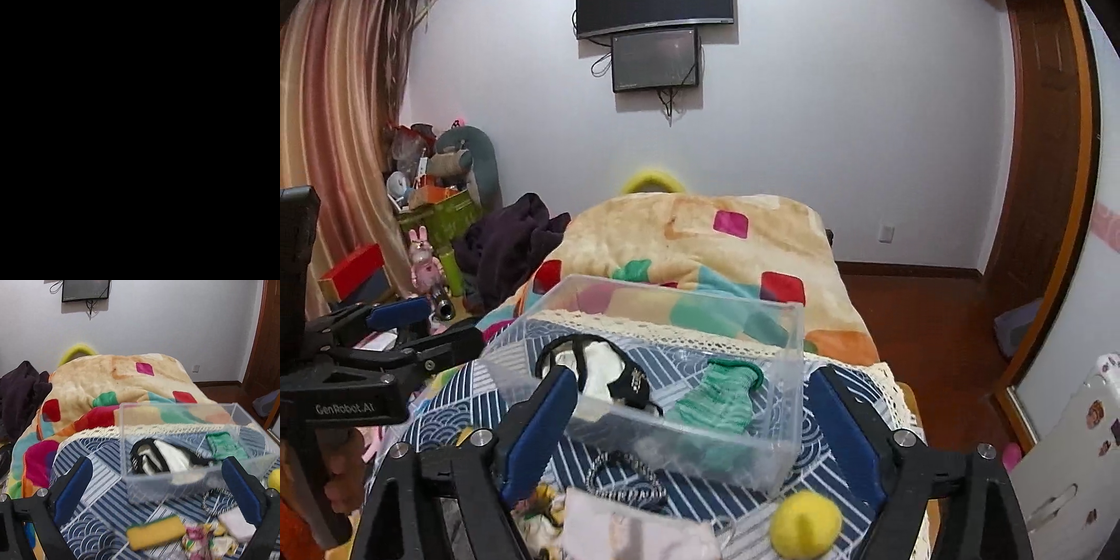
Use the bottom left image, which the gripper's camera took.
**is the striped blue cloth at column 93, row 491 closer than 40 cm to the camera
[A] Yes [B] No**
[A]

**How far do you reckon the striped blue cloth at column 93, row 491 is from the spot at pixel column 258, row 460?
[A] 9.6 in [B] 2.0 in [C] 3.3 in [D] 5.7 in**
[A]

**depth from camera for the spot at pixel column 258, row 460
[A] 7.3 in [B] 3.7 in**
[A]

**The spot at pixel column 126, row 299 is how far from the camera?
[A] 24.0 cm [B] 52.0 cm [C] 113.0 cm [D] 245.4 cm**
[C]

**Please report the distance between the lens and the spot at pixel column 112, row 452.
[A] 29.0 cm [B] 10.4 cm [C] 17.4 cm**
[A]

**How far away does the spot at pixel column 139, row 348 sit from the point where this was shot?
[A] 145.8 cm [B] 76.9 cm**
[A]

